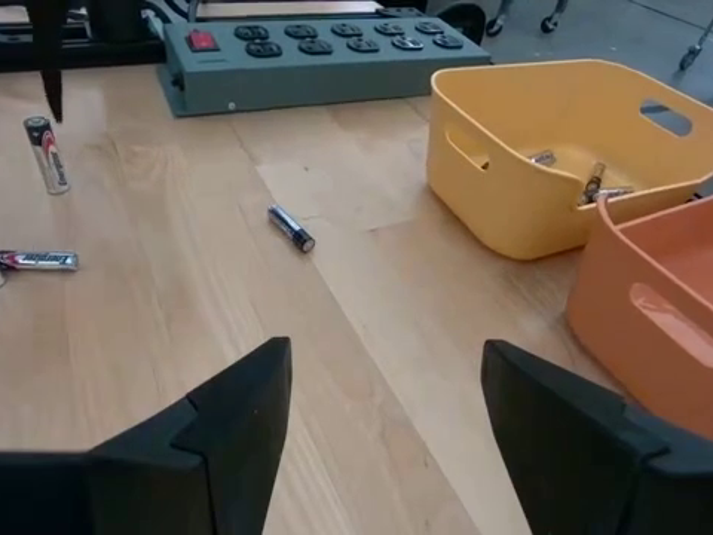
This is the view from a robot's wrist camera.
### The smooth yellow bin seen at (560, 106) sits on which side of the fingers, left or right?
Right, I think.

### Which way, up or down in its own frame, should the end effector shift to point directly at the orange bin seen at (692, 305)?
It's down.

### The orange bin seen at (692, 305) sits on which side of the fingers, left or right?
Right, I think.

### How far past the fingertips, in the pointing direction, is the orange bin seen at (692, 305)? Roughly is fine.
8 cm or so.

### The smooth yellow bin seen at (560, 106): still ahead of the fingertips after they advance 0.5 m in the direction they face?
Nope.

